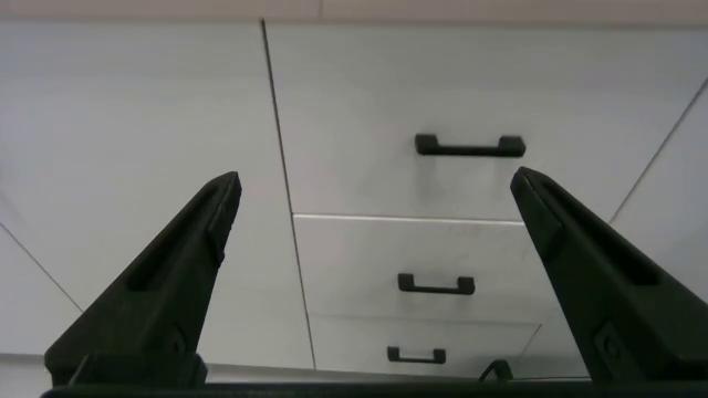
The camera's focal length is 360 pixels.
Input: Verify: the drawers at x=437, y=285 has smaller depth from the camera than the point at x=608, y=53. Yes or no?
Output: no
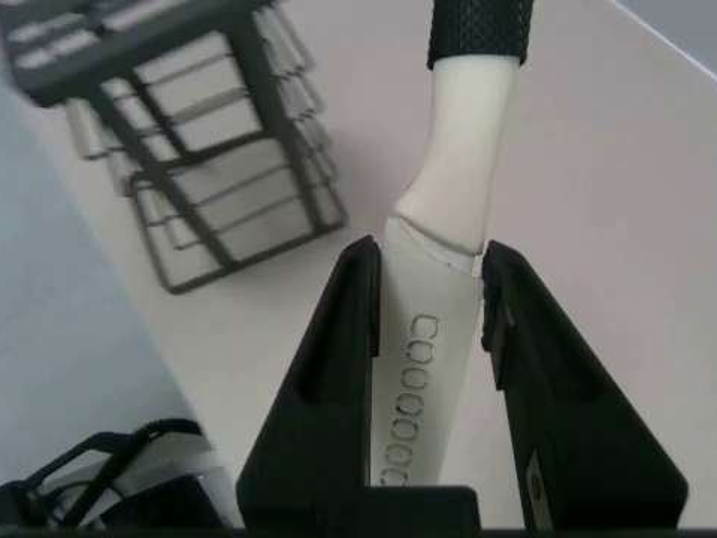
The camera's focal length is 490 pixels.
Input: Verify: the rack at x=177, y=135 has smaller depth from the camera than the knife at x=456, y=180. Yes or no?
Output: no
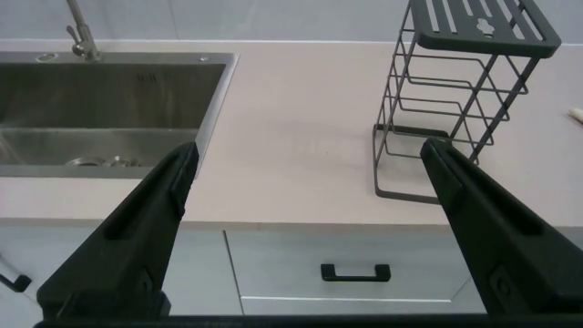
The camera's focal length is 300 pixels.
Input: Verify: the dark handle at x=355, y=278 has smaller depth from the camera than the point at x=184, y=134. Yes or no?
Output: yes
